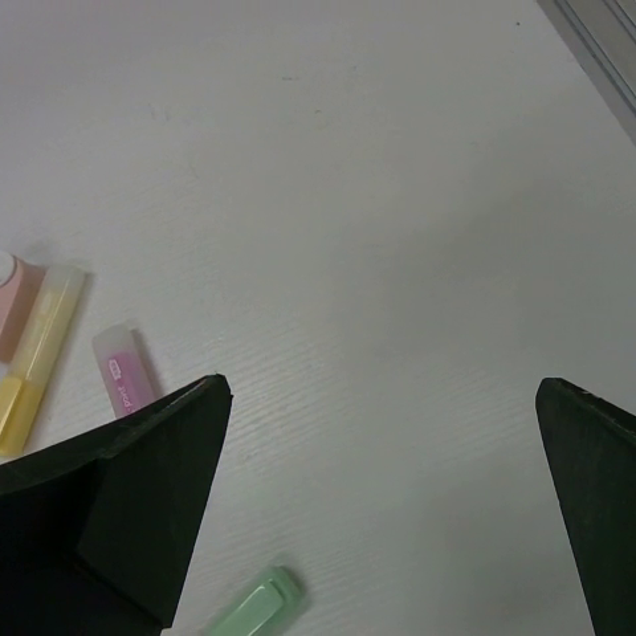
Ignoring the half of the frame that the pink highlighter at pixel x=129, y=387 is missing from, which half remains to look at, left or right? Left.
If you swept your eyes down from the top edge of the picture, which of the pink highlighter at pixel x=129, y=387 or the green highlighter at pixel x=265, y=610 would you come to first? The pink highlighter.
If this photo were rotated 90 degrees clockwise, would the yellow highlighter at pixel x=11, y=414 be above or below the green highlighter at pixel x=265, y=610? Above.
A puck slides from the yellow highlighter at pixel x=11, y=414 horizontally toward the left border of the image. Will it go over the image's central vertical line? No.
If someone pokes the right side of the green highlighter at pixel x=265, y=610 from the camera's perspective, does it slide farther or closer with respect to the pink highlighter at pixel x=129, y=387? Closer.
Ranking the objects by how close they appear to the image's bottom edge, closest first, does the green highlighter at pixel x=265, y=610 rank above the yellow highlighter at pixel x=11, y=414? Yes.
